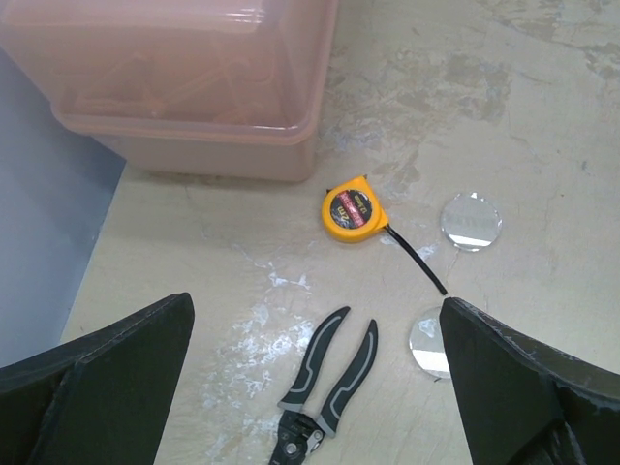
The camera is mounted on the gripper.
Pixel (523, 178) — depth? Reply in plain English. Approximately 413 millimetres.
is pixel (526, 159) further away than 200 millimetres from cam yes
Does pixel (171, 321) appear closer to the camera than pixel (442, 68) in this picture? yes
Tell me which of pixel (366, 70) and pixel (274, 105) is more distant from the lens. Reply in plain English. Pixel (366, 70) is the more distant one.
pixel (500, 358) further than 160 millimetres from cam no
